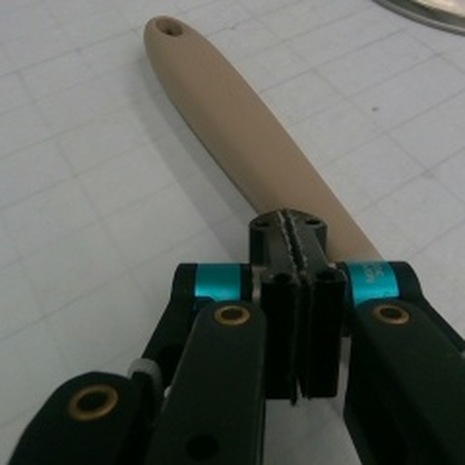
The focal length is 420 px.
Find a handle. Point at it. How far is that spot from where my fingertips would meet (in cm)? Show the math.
Where the fingertips would meet: pixel (273, 256), depth ≈ 11.2 cm
Handle: pixel (247, 140), depth ≈ 10.8 cm
Ahead = object depth − fingertip depth = 10.8 − 11.2 = -0.4 cm
Right of the fingertips ≈ -0.7 cm
Down from the fingertips ≈ -3.0 cm
Straight-line distance = √(ahead² + right² + down²) = √((-0.4)² + (-0.7)² + (-3.0)²) = 3.1 cm
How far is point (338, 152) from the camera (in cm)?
13.7
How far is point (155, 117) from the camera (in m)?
0.144
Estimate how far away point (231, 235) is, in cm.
12.0
